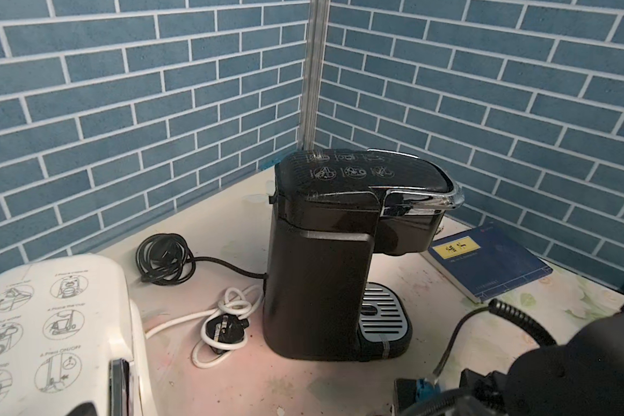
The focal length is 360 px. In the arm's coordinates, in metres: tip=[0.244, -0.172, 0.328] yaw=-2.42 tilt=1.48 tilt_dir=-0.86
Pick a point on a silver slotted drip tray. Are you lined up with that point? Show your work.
Silver slotted drip tray: pixel (383, 320)
Going straight down, the gripper lands: below the picture
Gap right in the picture: about 0.165 m
Gap up in the picture: about 0.284 m
Picture right, in the arm's axes = (cos(yaw), sin(yaw)) = (cos(-2.42), sin(-2.42)) = (-0.751, -0.661)
Picture up, in the arm's axes = (-sin(yaw), cos(yaw)) = (0.661, -0.751)
Move = gap right * picture right + gap up * picture up = 0.165 * (-0.751, -0.661) + 0.284 * (0.661, -0.751) = (0.064, -0.322) m
Target = tip + move = (0.244, -0.172) + (0.064, -0.322) = (0.308, -0.494) m
Length of the move = sqrt(0.064^2 + (-0.322)^2) = 0.328 m
Lined up (within 0.02 m)? 0.328 >= 0.02, so no
